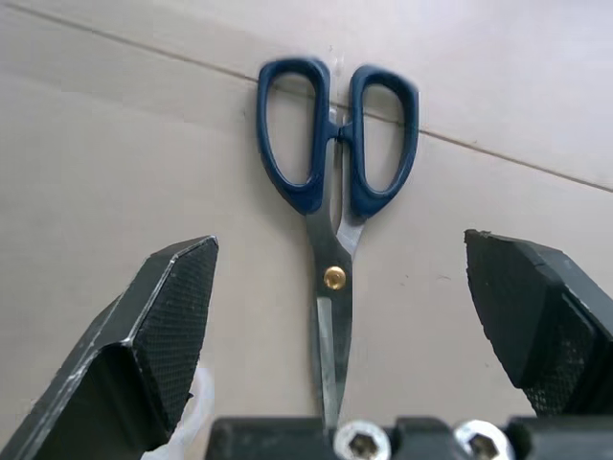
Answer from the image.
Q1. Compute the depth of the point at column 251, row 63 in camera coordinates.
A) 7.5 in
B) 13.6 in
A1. A

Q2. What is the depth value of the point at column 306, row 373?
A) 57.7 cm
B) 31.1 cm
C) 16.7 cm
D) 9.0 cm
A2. C

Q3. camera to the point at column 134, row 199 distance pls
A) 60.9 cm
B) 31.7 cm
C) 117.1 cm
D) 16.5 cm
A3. D

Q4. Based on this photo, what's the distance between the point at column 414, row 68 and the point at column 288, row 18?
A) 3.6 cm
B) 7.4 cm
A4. B

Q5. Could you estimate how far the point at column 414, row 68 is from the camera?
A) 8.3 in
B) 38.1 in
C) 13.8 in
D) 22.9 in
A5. A

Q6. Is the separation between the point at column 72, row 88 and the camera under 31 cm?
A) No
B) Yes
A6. B

